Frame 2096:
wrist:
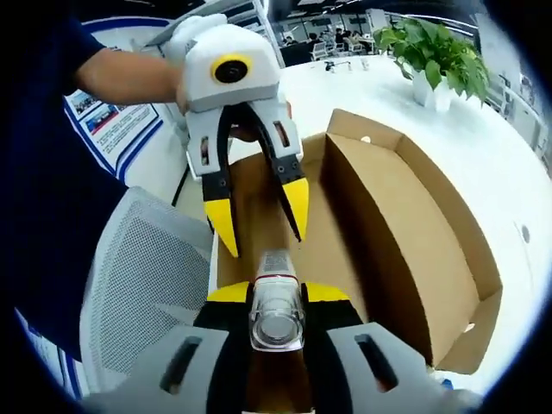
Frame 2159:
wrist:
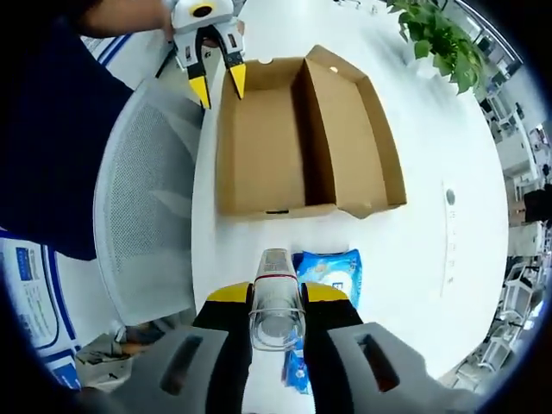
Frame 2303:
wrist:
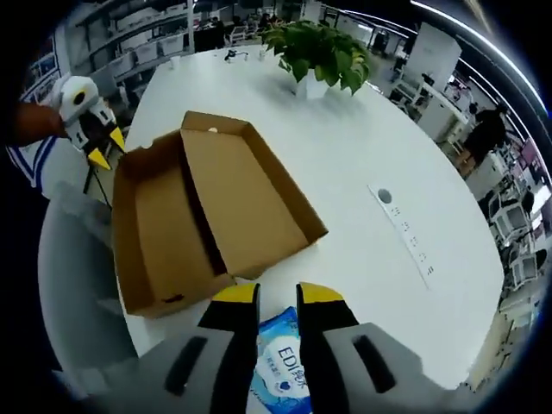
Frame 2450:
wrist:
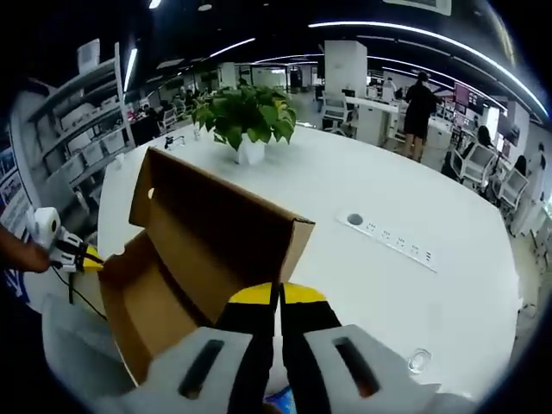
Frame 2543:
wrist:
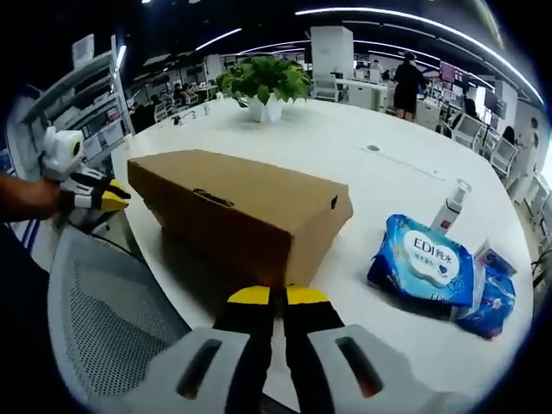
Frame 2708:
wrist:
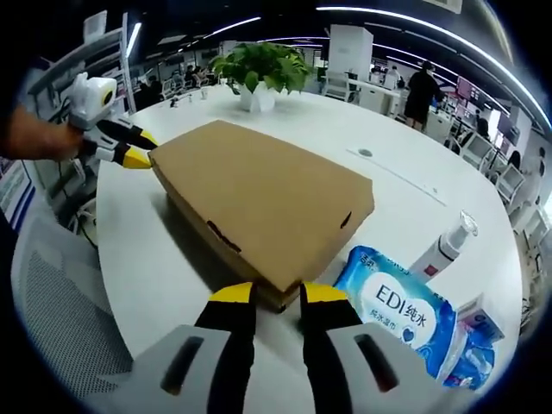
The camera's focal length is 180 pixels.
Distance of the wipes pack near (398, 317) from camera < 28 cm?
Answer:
yes
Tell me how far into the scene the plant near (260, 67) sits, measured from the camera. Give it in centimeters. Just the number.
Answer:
48.9
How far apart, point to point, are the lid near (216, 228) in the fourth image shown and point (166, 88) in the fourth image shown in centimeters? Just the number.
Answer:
708.7
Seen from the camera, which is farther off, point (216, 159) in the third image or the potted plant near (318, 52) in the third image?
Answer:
potted plant near (318, 52) in the third image
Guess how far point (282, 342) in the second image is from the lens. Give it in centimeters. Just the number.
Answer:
6.6
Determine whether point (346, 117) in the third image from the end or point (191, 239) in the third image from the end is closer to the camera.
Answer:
point (191, 239) in the third image from the end
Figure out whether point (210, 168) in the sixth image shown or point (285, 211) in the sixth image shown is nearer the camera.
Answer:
point (285, 211) in the sixth image shown
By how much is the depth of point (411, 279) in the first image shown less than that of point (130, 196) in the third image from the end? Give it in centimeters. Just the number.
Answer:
47.1
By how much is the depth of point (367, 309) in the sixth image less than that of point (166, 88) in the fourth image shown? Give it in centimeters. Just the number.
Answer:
442.1
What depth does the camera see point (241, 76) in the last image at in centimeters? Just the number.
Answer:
51.0
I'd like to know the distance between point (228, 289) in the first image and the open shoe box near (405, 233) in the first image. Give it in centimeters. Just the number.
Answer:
14.6
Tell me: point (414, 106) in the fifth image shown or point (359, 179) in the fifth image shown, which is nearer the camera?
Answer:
point (359, 179) in the fifth image shown
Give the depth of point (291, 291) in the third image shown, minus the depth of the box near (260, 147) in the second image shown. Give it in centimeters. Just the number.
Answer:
-7.2
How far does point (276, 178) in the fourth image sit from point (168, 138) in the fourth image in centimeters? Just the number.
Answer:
104.7
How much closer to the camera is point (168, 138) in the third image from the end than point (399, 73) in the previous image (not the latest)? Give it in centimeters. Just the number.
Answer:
47.6
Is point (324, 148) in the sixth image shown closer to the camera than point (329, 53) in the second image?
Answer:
no
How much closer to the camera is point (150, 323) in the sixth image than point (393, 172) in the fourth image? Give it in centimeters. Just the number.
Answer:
45.0
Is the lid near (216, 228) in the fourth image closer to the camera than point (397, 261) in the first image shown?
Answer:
no
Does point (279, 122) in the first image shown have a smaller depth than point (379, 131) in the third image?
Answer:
yes
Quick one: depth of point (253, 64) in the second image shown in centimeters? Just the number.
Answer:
27.3
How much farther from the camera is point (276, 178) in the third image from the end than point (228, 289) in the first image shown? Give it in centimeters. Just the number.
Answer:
48.5
